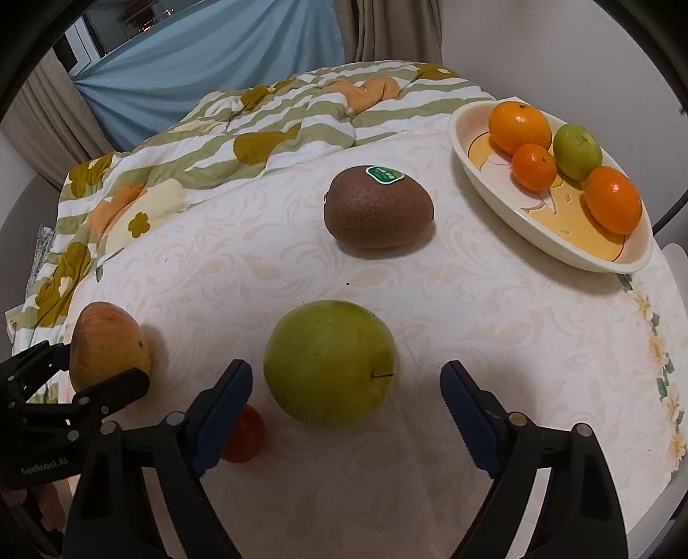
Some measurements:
* **greater camera distance (the green apple located at x=328, y=363, the brown kiwi located at x=379, y=209):** brown kiwi
* **foreground pick, the spot at pixel x=535, y=195 vs the cream bowl located at x=473, y=171:** cream bowl located at x=473, y=171
* **the spot at pixel x=304, y=439 depth from viewpoint (inches):** 4.7
* **the spot at pixel x=330, y=434 range from camera (inches):** 4.6
* **Euclidean the brown kiwi located at x=379, y=209–the spot at pixel x=304, y=439 (inches):** 4.9
* **3D distance between the cream bowl located at x=473, y=171 and the green apple located at x=328, y=363 (inches):** 5.4
